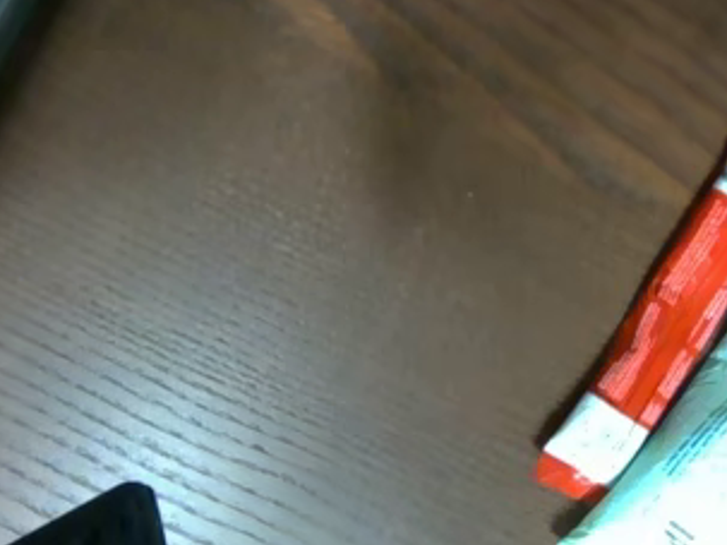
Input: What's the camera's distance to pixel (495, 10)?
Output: roughly 10.0 inches
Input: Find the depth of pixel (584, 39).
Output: roughly 10.1 inches
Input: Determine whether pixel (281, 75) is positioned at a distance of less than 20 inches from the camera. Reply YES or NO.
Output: YES
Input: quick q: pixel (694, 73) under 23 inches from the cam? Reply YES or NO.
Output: YES
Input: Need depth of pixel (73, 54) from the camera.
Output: roughly 10.1 inches
